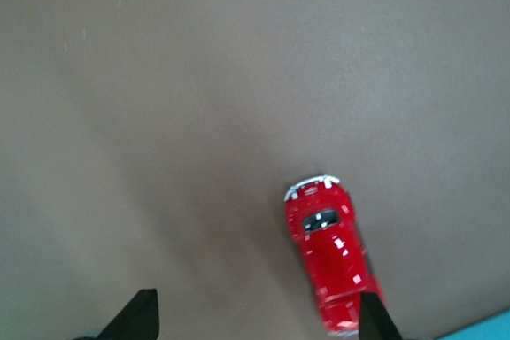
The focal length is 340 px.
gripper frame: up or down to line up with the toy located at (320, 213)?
up
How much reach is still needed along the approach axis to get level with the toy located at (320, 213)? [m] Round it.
0.06 m
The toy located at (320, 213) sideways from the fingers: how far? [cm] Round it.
right 3 cm
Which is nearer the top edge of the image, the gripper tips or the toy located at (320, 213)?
the toy located at (320, 213)
